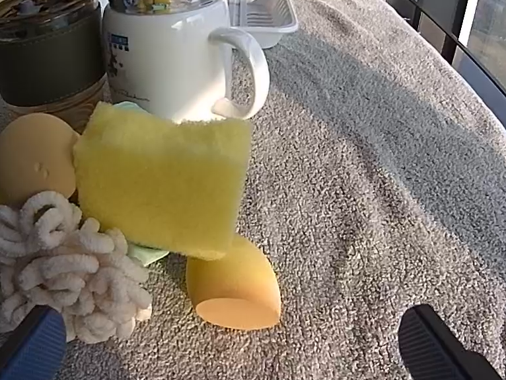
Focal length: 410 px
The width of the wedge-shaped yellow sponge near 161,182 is 6.4 centimeters.
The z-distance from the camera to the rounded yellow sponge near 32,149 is 14.2 centimeters.
